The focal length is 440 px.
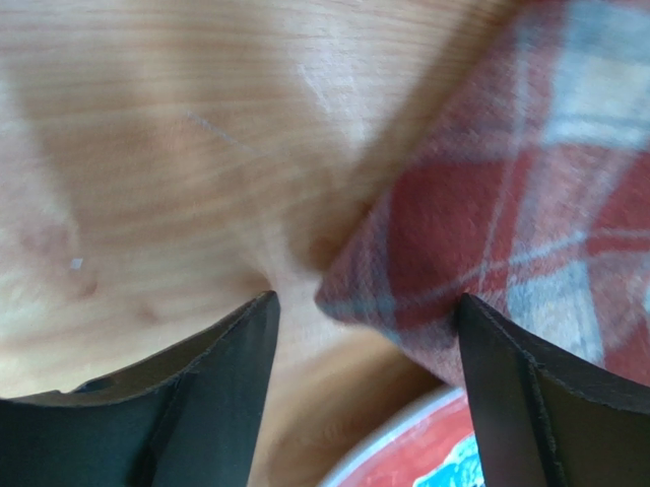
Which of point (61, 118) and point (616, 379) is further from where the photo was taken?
point (61, 118)

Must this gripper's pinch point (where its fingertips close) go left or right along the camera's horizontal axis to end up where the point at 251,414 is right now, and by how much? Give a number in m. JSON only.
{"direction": "left", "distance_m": 0.034}

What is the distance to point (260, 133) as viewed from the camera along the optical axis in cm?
12.3

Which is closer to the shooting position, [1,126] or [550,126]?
[1,126]

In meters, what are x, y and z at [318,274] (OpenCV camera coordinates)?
(-0.002, 0.011, 0.156)

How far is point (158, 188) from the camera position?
12.3 centimetres

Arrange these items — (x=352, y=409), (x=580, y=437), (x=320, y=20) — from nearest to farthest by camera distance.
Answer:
(x=580, y=437), (x=320, y=20), (x=352, y=409)

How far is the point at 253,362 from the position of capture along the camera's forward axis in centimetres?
11.7

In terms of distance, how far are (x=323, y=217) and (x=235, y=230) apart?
0.092 ft

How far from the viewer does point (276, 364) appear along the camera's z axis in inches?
6.78

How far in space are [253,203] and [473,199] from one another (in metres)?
0.068

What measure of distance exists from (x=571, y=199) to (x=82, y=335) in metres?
0.168

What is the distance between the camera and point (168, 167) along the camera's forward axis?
4.76 inches

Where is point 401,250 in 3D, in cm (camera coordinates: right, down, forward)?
(2.4, 0.2, 13.5)

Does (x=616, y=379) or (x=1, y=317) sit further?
(x=1, y=317)

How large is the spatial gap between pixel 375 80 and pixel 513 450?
101mm

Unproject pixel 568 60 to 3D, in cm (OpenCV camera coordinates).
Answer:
(7.6, -5.8, 13.0)

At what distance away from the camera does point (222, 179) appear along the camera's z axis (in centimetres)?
12.7

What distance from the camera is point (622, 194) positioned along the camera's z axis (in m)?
0.156

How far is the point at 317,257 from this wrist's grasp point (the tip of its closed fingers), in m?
0.023

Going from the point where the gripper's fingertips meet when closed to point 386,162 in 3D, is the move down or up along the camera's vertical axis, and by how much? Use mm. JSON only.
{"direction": "up", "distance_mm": 46}

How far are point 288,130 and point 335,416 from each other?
137 mm

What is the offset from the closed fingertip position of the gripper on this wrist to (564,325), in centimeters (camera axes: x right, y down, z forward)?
(8.3, 1.4, 2.2)

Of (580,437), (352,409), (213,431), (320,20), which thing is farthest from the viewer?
(352,409)

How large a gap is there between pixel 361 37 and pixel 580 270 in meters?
0.122

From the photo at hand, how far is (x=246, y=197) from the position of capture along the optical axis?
5.20 inches

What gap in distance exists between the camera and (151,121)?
0.114 m
